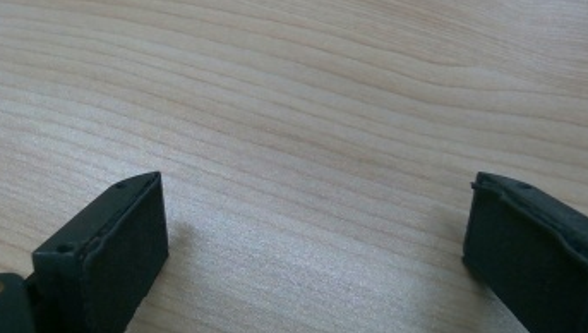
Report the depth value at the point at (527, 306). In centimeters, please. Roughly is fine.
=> 7cm
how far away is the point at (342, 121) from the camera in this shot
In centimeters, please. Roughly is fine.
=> 12cm
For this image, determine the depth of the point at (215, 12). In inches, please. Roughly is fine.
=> 6in
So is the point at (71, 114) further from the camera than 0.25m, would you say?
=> no
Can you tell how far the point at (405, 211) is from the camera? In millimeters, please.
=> 107mm
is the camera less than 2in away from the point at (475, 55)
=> no
